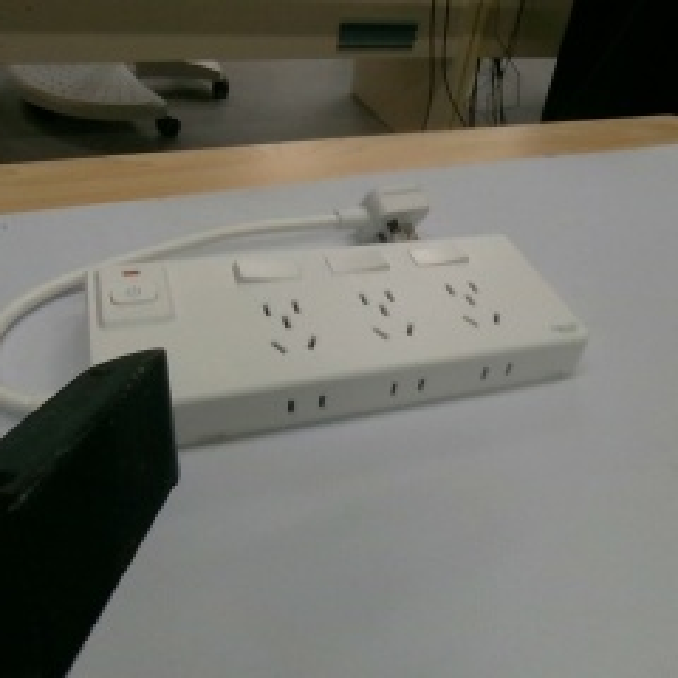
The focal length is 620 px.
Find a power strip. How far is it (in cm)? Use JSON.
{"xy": [317, 334], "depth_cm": 25.7}
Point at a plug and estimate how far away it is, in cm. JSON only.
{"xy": [396, 204], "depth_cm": 33.1}
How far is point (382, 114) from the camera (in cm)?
205.2
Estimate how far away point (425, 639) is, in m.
0.196
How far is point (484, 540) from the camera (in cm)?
22.6
